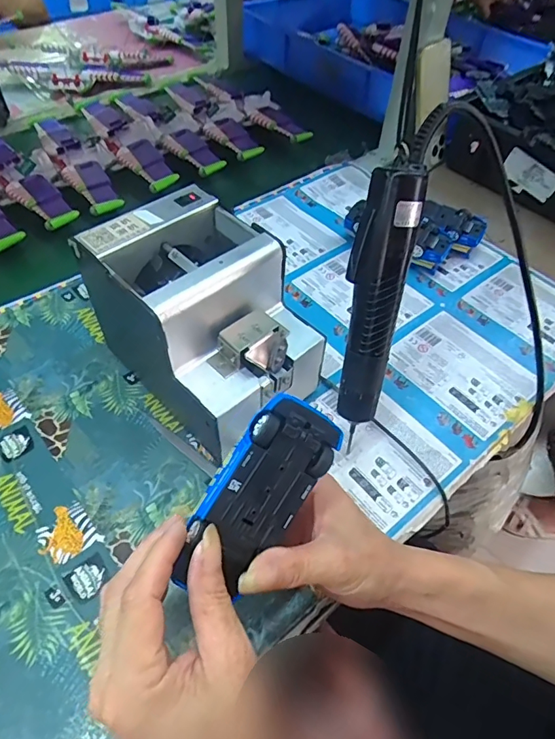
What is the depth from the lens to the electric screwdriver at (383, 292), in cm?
35.4
